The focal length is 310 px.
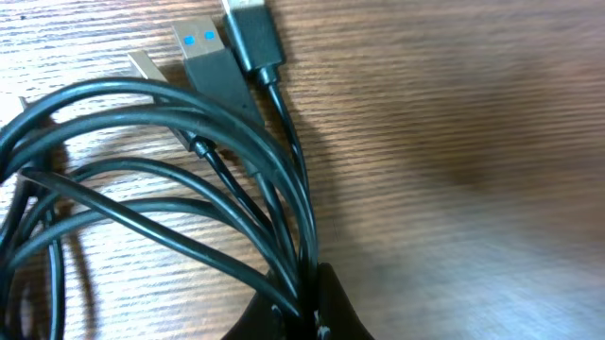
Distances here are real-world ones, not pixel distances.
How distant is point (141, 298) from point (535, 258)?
0.142 metres

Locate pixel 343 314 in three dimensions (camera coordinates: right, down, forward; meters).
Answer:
(0.008, 0.030, 0.063)

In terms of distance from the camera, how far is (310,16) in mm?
98

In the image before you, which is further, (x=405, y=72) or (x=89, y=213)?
(x=405, y=72)

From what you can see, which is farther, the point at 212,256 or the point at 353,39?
the point at 353,39

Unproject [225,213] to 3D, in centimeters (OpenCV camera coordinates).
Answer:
(-2.1, 1.2, 8.3)

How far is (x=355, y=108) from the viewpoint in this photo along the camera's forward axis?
4.03 inches

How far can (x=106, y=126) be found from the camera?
73mm

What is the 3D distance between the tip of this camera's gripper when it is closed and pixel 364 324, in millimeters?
34

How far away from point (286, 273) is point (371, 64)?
71mm

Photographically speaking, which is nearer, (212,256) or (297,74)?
(212,256)

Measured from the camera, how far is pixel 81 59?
9.1cm

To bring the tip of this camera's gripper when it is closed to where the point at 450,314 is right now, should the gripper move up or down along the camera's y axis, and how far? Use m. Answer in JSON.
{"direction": "down", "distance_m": 0.020}

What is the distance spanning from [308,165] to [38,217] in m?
0.080

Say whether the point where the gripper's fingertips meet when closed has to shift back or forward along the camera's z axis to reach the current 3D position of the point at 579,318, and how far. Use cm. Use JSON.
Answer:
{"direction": "forward", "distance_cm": 2.4}

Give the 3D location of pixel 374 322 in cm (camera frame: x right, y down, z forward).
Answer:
(2.6, 5.4, 10.9)

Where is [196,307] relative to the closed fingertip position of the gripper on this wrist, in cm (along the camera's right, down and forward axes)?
(-3.5, 1.2, 0.6)

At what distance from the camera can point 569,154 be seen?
0.113 m

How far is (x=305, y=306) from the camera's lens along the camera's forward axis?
0.268 ft

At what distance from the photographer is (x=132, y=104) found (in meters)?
0.092

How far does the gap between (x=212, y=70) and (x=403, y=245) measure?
8.4 cm

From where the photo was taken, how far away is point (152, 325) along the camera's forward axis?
100mm

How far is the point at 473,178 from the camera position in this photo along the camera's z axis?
4.31 inches

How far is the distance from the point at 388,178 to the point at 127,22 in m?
0.097

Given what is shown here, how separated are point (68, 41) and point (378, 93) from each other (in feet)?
0.318
